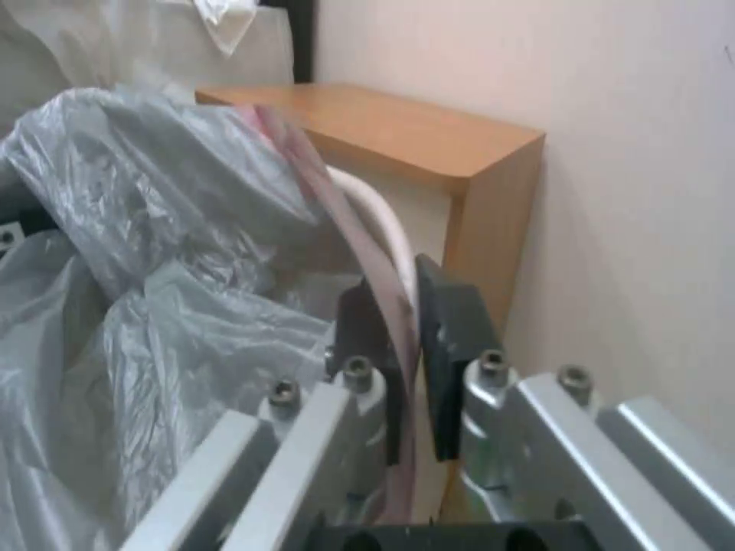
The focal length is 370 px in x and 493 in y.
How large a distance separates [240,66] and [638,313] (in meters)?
0.715

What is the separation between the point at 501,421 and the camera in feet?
0.279

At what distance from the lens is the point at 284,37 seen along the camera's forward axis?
73.0 centimetres

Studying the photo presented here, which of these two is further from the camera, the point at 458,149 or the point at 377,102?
the point at 377,102

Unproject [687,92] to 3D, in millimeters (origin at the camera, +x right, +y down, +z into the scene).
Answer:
(410, -176, 472)

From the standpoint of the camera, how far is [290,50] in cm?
75.1

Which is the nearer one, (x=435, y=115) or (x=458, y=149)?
(x=458, y=149)

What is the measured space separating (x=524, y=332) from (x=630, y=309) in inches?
6.65

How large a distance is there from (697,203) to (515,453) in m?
0.592

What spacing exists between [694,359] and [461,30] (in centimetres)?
51.9

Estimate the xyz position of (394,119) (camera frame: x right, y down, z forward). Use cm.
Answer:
(3.6, -16.0, 51.0)

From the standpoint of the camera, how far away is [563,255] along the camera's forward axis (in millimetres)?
609

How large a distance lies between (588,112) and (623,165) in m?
0.077

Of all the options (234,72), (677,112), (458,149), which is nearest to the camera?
(458,149)

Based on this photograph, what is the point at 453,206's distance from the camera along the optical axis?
0.337 meters

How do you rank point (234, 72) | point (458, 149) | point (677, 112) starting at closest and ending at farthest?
point (458, 149) < point (677, 112) < point (234, 72)

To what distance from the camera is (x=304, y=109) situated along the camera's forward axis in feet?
1.599

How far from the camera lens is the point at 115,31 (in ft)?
1.577

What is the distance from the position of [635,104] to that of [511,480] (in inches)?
22.71

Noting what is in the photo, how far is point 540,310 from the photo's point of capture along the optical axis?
657mm

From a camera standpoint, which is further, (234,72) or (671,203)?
(234,72)

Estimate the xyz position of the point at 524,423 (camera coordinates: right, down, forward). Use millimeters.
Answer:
(33, 23, 77)

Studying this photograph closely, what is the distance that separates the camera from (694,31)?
1.491ft
